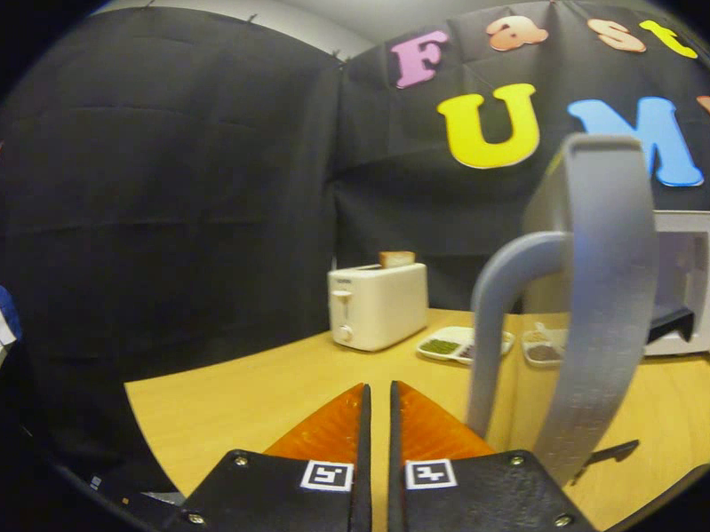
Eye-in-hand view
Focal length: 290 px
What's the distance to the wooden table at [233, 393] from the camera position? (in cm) Roughly 36.7 centimetres.
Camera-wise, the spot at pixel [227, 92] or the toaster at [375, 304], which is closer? The toaster at [375, 304].
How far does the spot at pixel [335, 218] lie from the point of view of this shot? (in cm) Roughly 102.6 centimetres.
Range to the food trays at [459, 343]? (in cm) Roughly 47.3 centimetres.
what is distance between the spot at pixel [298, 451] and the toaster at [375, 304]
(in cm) Roughly 42.0 centimetres.
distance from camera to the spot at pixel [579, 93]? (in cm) Roughly 46.2 centimetres.
